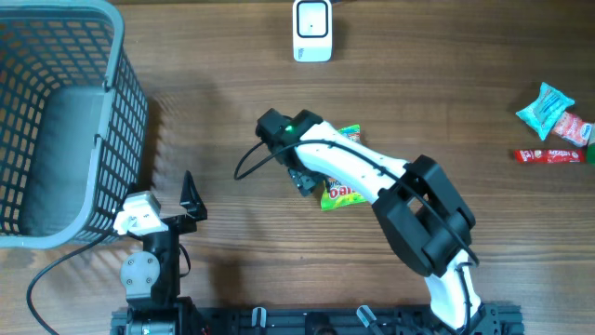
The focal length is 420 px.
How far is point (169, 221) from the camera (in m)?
0.68
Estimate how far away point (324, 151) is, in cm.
58.3
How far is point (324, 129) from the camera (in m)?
0.61
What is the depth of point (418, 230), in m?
0.49
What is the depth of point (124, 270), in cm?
59.3
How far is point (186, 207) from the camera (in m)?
0.70
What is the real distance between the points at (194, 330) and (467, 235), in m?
0.47
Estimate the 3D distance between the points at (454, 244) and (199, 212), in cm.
40.9
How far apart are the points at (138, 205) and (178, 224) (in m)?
0.11
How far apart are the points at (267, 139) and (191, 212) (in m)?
0.18
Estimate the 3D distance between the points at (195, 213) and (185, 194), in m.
0.04
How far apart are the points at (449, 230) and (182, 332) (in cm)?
41.5
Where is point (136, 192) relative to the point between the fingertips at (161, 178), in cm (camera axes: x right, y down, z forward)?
-4.6, 2.5, 0.2
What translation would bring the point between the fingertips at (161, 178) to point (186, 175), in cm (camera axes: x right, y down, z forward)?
5.0, -0.5, -1.9
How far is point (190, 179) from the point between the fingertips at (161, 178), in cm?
5.4
